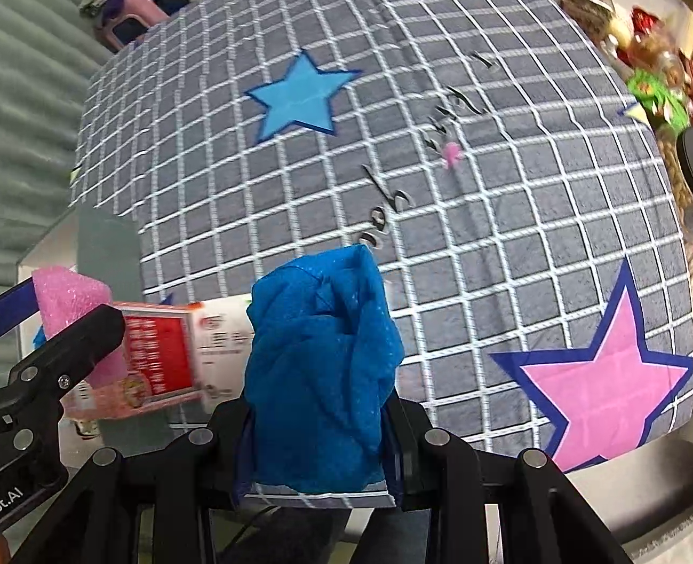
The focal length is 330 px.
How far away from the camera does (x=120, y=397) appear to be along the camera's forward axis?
15.9 cm

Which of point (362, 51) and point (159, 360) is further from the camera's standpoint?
point (362, 51)

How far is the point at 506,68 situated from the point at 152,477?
15.76 inches

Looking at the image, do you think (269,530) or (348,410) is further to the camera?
(269,530)

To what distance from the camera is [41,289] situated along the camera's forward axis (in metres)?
0.108

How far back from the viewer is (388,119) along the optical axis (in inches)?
11.20

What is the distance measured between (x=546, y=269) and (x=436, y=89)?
19.6 centimetres

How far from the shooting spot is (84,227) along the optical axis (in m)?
0.258

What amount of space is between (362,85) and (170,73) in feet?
1.010

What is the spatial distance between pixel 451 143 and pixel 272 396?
26.5cm

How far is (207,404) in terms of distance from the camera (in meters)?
0.231

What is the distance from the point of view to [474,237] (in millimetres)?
258

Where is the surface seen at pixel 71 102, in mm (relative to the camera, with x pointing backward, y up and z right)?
(-406, 366, -534)

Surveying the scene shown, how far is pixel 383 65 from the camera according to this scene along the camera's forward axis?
0.291 meters

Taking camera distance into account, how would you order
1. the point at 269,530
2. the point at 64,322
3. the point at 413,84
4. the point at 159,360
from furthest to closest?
the point at 269,530 → the point at 413,84 → the point at 159,360 → the point at 64,322

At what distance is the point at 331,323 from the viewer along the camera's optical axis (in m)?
0.095

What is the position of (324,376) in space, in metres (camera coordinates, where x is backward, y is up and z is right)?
(-0.087, -0.026, -0.006)

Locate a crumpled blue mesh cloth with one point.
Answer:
(324, 368)
